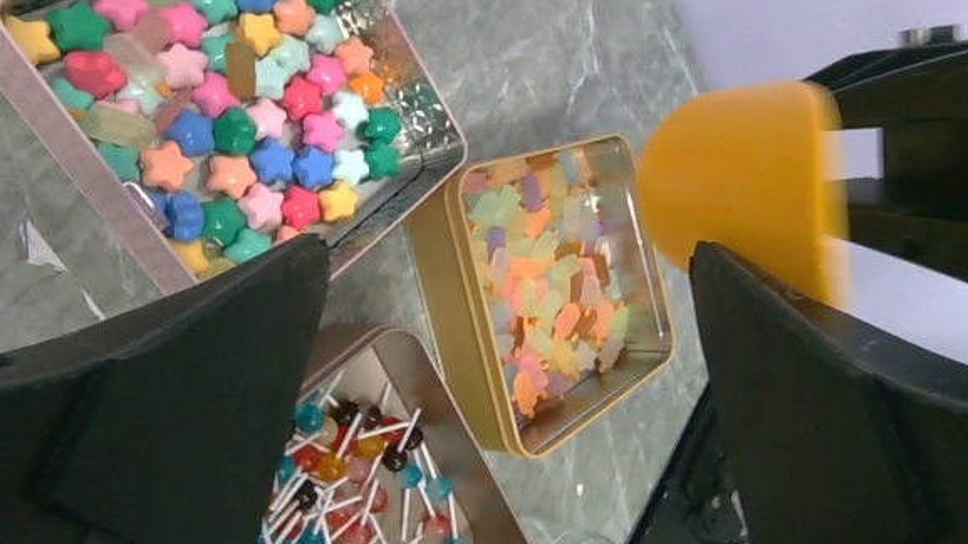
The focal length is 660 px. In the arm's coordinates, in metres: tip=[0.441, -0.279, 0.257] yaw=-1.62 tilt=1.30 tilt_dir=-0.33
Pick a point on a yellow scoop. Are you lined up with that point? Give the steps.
Yellow scoop: pixel (740, 172)
Where the gripper would land if lowered vertically: (166, 313)
Gap right in the picture ≈ 0.042 m
Gap up in the picture ≈ 0.021 m
Picture right, in the arm's axes = (cos(yaw), sin(yaw)) = (cos(-1.62), sin(-1.62)) = (-0.049, -0.999)
Picture up, in the arm's axes = (-sin(yaw), cos(yaw)) = (0.999, -0.049)
Move = gap right × picture right + gap up × picture up = 0.042 × (-0.049, -0.999) + 0.021 × (0.999, -0.049) = (0.019, -0.043) m
New position = tip + move = (0.441, -0.279) + (0.019, -0.043) = (0.460, -0.322) m
Length of the move = √(0.019² + (-0.043)²) = 0.047 m
Lined up (within 0.02 m)? 0.047 ≥ 0.02, so no
